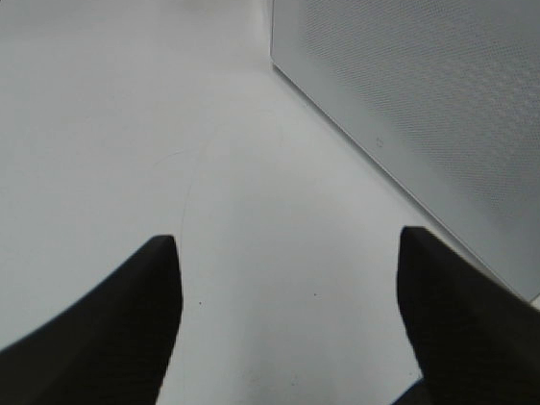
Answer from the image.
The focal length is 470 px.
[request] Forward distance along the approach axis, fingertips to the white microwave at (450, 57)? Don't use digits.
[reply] eight inches
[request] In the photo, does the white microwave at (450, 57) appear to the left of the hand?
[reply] no
